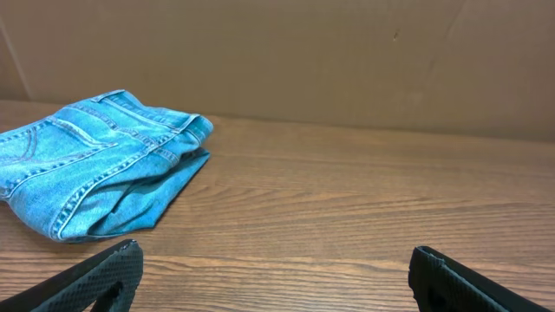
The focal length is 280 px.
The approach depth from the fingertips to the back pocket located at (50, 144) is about 250 mm.
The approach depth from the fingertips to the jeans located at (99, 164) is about 203 mm.
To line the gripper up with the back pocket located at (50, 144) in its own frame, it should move 286 mm left and 68 mm down.
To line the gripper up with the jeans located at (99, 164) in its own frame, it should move 198 mm left and 71 mm down.
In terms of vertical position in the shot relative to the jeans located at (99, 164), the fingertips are further down.
